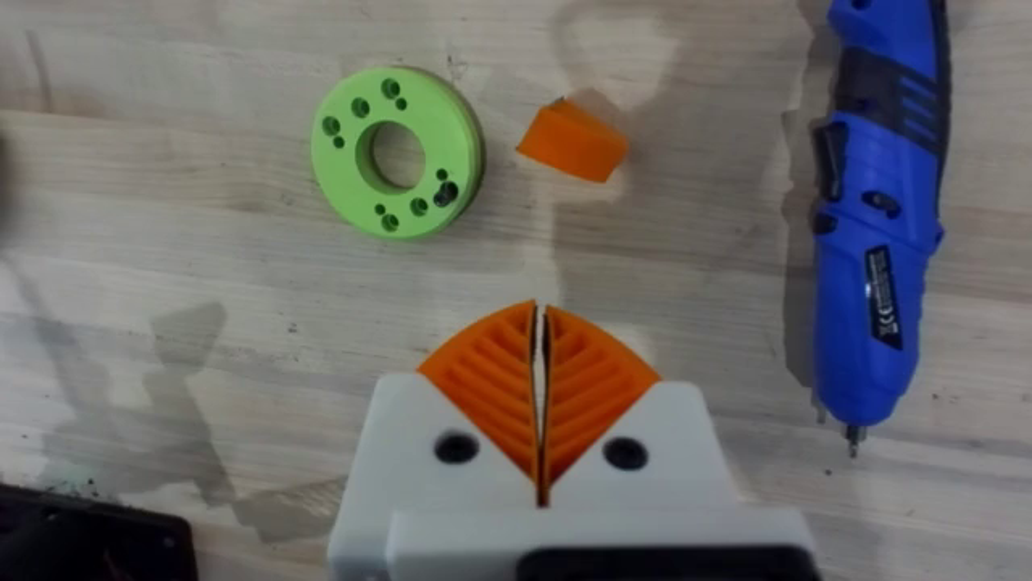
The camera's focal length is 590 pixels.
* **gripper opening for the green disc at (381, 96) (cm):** 8.9
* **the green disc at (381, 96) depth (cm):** 29.3
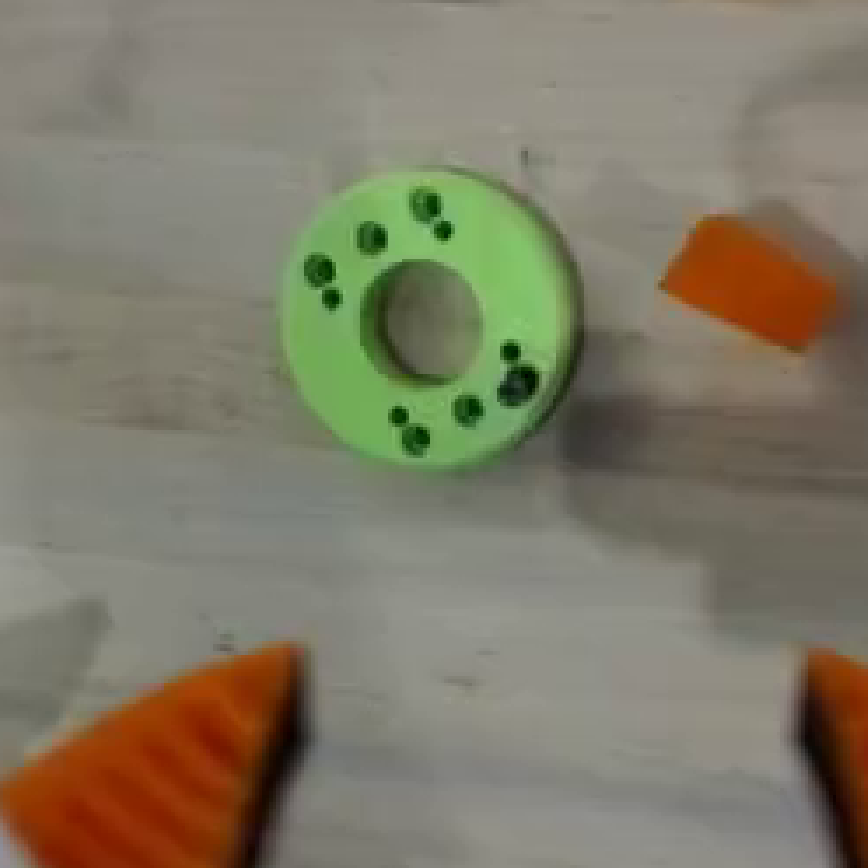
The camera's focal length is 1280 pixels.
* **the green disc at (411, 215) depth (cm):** 36.8
